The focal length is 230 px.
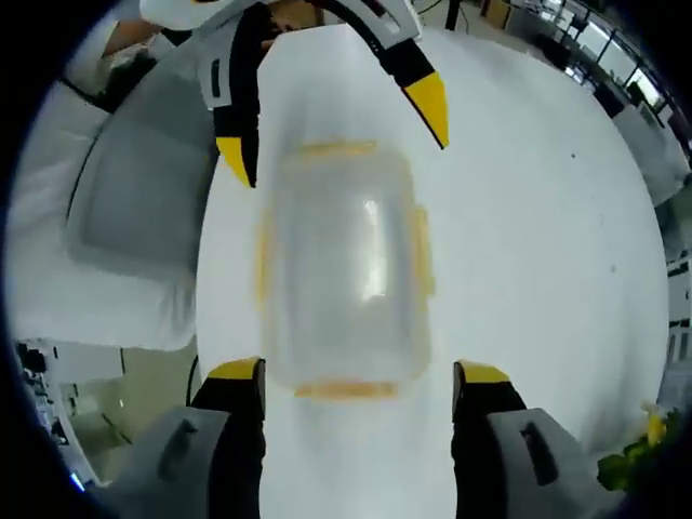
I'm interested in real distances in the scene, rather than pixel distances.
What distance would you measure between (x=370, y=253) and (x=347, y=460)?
0.710 feet

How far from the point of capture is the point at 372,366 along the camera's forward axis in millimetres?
192

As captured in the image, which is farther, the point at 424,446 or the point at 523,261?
the point at 523,261

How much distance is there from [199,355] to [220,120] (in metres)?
0.236

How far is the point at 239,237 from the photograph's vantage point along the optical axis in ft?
0.749

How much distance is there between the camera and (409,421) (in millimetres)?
178

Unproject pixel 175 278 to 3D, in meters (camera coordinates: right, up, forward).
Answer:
(-0.204, -0.017, 0.202)

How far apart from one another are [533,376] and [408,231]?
22.1 centimetres

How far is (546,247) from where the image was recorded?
0.673 ft

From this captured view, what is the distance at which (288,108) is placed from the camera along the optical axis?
0.884 ft

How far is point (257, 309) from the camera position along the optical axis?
8.25 inches

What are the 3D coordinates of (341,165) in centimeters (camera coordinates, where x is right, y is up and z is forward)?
(-1.5, 10.7, 23.7)

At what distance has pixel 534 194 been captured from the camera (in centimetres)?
22.0

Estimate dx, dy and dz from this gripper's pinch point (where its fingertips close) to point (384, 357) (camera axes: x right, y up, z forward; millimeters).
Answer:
(15, -30, 66)

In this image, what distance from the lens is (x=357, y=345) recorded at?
19.7 cm

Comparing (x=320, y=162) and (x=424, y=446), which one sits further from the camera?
(x=320, y=162)

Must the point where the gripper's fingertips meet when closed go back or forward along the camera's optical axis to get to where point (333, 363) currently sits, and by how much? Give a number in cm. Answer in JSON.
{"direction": "forward", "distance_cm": 6.7}

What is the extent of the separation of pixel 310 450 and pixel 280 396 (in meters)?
0.070

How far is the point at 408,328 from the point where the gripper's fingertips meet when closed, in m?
0.079

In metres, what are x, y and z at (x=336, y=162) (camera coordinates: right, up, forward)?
(-0.020, 0.112, 0.239)

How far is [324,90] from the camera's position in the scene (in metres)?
0.274

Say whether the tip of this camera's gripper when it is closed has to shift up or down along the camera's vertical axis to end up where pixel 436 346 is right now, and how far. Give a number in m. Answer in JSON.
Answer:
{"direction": "down", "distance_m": 0.022}

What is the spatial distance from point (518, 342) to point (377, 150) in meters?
0.263

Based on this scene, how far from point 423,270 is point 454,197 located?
3.55 inches
